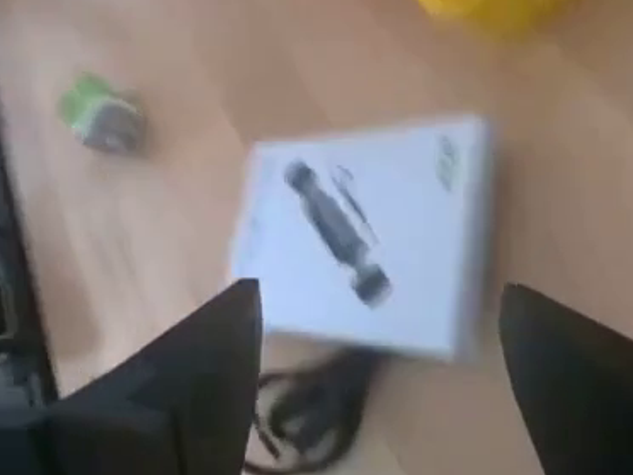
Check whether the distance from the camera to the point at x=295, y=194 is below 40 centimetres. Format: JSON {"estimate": true}
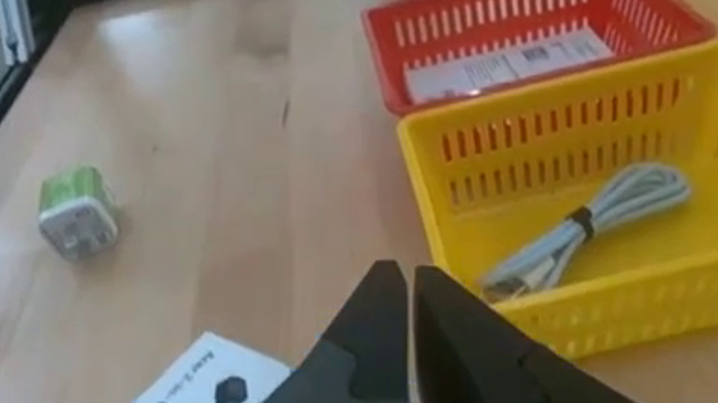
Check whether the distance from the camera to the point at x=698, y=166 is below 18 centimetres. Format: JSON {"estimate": false}
